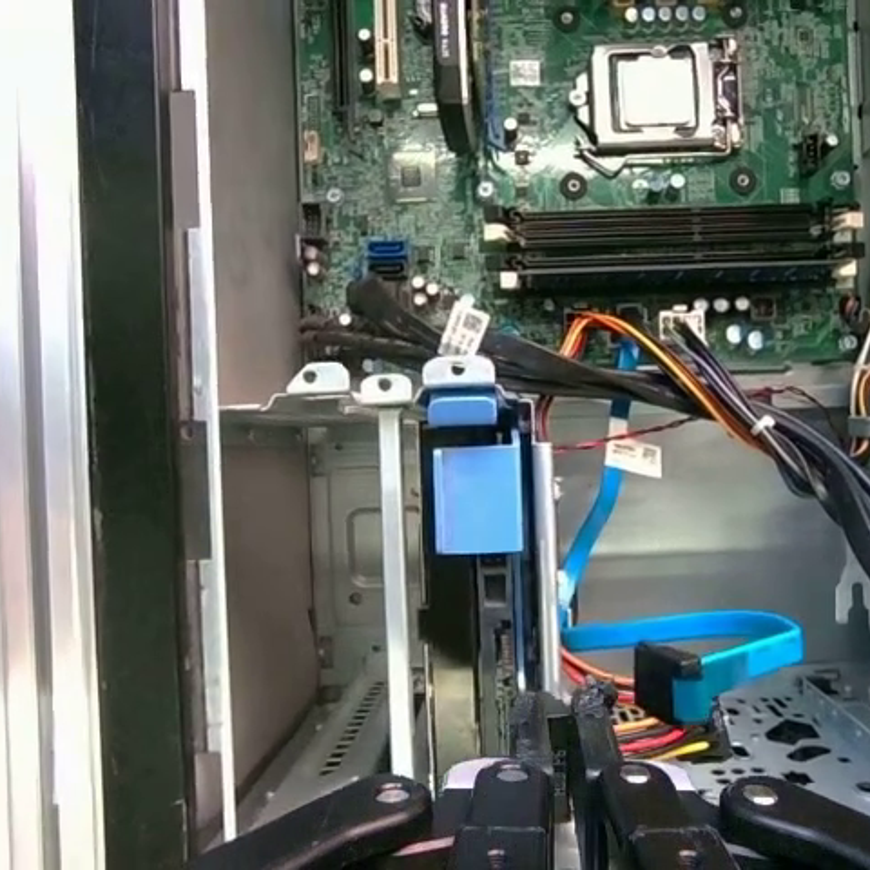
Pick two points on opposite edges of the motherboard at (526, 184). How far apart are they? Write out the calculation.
Physical span: about 24.2 cm
Opposite edges: (301, 184), (854, 184)
Span in pixels = 854 - 301 = 553 px
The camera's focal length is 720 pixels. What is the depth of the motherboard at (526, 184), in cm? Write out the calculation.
Distance = focal length * physical span / span in pixels = 720 * 24.2 / 553 = 31.5 cm
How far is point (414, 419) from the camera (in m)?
0.183
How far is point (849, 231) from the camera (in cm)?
30.9
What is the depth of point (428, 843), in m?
0.101
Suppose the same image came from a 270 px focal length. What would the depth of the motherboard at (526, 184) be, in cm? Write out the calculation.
Distance = focal length * physical span / span in pixels = 270 * 24.2 / 553 = 11.8 cm
